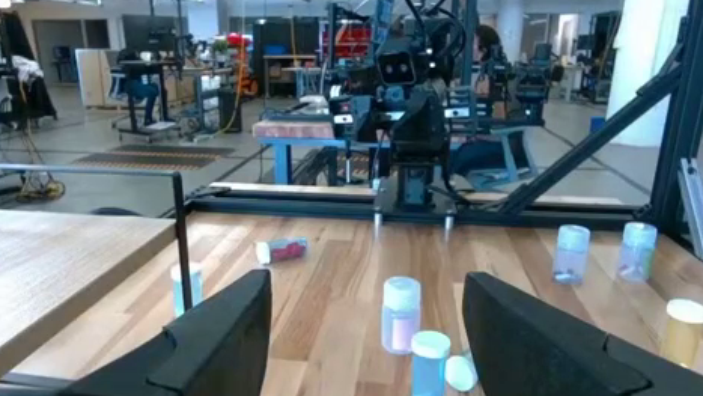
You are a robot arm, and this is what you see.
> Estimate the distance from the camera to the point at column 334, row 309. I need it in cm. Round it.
50
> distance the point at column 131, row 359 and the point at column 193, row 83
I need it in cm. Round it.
490
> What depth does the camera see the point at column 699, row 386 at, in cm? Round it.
6
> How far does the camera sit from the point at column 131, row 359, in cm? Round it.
6
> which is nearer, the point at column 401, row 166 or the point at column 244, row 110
point at column 401, row 166
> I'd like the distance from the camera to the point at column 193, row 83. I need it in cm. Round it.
461
